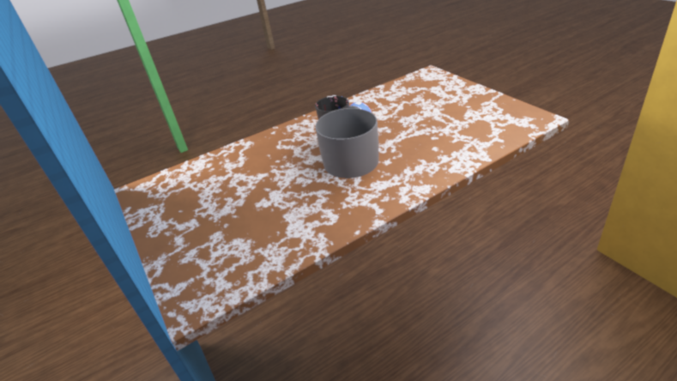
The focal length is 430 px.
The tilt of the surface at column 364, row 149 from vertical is 1°.
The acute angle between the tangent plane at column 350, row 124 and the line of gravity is 1°.
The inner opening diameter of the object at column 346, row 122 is 6.2in.
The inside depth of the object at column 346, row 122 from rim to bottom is 4.6in.
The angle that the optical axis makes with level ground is 38°.
